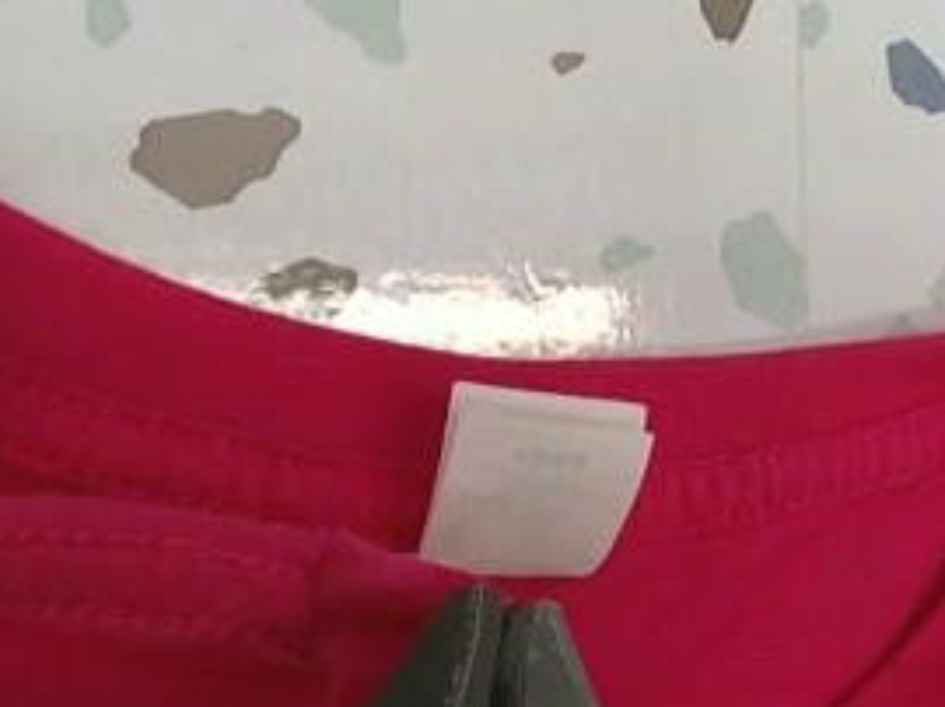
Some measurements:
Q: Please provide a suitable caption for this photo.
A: A gripper is positioned near the neck tag of a bright red garment lying on a speckled surface.
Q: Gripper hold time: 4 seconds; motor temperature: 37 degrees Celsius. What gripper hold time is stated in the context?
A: 4 seconds
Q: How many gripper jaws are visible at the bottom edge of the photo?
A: Two jaws
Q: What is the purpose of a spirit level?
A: A spirit level is used to check whether a surface is horizontal or vertical.
Q: Does a 1 cm opening suffice to grasp the white neck label @ (533, 477) across its width?
A: no
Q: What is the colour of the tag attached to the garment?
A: White
